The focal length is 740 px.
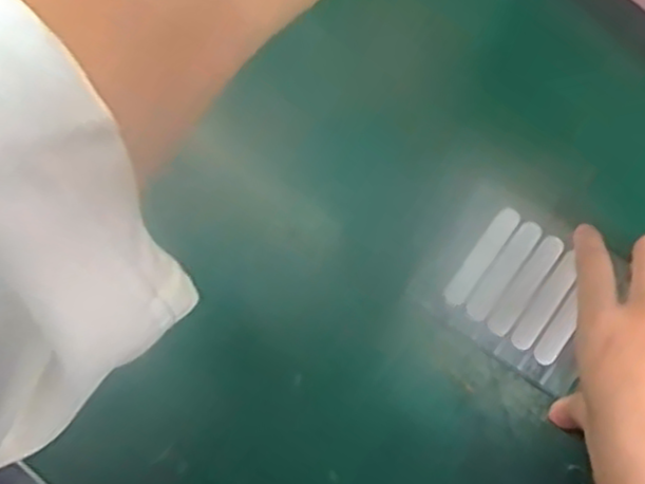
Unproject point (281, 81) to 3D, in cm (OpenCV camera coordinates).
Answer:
(-1.6, -7.5, 36.5)

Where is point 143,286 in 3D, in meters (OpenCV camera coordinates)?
(-0.043, 0.012, 0.205)

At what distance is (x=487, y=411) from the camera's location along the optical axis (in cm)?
32.5

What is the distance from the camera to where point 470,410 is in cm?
32.8

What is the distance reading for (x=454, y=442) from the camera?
0.33 m

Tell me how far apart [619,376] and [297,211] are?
0.614 ft

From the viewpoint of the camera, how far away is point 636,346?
0.23 meters

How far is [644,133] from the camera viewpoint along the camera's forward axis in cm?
34.7

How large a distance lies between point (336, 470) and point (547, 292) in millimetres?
122

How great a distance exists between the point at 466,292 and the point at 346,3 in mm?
153

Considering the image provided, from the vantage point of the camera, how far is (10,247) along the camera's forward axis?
16.6cm

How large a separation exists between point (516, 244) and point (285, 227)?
0.364 ft

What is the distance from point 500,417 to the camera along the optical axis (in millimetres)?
323

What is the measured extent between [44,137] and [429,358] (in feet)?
0.70

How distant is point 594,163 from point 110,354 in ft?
0.82

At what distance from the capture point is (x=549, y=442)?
314mm

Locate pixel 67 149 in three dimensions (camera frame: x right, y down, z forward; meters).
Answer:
(-0.048, -0.018, 0.165)

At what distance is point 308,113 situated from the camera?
14.54 inches
